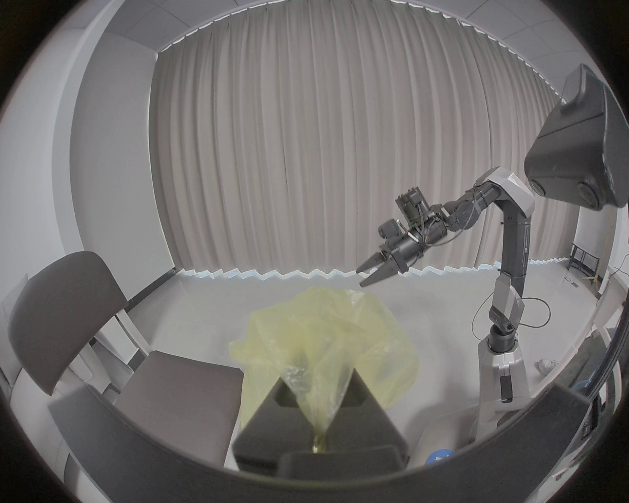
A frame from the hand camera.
The surface at (x=268, y=263) sits 64.9 inches from the camera.
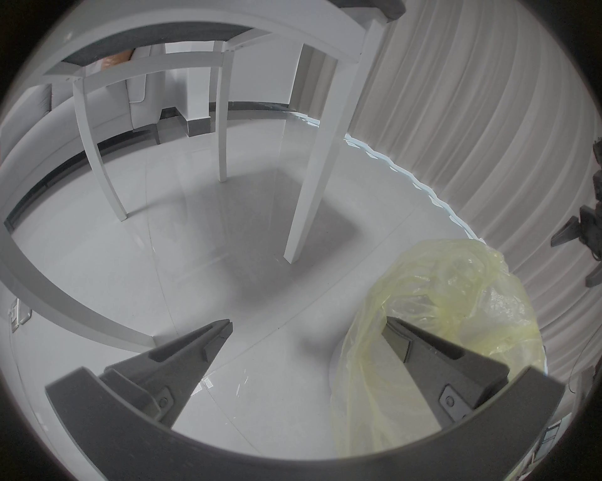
The surface at (x=438, y=237) sits 25.1 inches from the camera.
